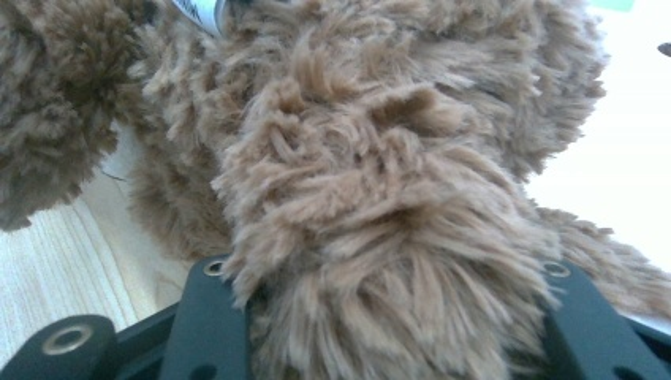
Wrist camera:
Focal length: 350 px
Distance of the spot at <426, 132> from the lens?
2.8 inches
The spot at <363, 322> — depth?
2.4 inches
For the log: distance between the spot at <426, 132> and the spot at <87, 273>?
6.1 inches
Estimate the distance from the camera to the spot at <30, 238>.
6.5 inches
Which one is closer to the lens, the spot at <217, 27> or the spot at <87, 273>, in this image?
The spot at <217, 27>
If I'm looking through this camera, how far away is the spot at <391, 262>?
2.6 inches
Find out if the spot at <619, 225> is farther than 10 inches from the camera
No
